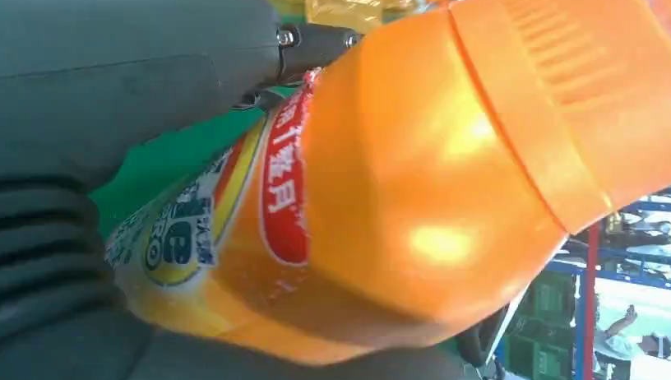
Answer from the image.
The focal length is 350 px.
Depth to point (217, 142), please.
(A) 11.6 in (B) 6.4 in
A

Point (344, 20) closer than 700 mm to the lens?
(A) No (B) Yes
B

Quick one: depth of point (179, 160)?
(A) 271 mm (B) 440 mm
A

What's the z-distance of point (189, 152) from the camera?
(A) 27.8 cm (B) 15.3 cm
A

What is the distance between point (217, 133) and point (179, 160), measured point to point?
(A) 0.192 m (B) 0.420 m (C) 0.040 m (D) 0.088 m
C

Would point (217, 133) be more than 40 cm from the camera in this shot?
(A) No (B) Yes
A

